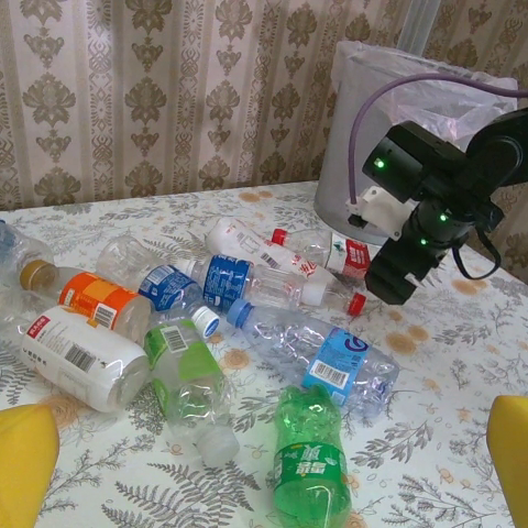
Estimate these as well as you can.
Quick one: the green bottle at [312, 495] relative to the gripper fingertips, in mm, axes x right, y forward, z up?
[37, 223, -138]
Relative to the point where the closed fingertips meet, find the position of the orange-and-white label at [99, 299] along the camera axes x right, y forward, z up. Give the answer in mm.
[-167, 343, -1]
